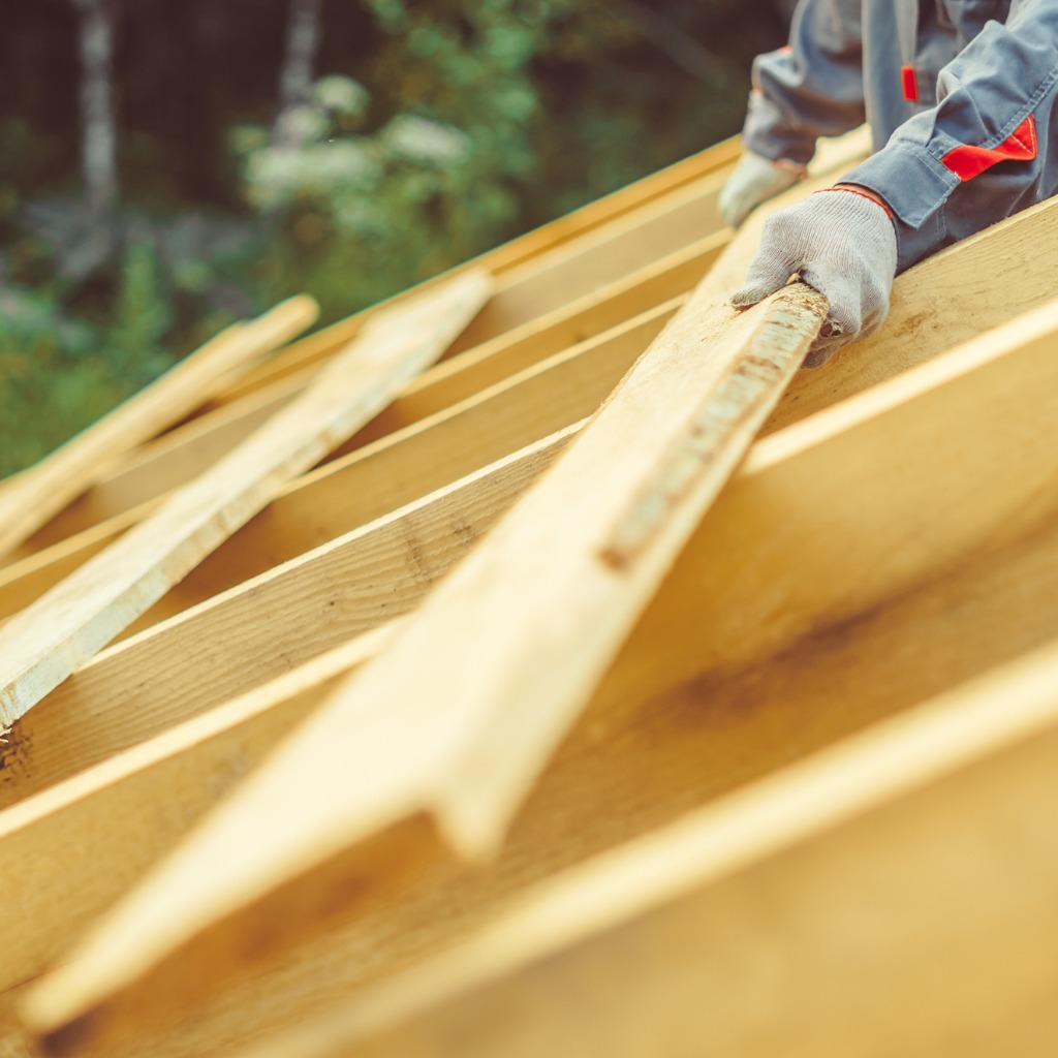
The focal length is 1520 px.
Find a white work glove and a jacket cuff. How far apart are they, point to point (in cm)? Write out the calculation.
White work glove: pixel (829, 262), depth ≈ 120.0 cm
Jacket cuff: pixel (909, 196), depth ≈ 130.1 cm
Gap across the image ≈ 11.6 cm
Depth gap = 130.1 − 120.0 = 10.1 cm
Total distance = √(gap across the image² + depth gap²) = √(11.6² + 10.1²) = 15.4 cm
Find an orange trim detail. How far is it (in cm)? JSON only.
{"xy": [993, 156], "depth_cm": 133.1}
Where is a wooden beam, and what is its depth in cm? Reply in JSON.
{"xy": [486, 608], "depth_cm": 87.7}
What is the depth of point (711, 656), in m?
0.972
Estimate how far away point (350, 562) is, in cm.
122.5
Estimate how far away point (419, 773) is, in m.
0.763
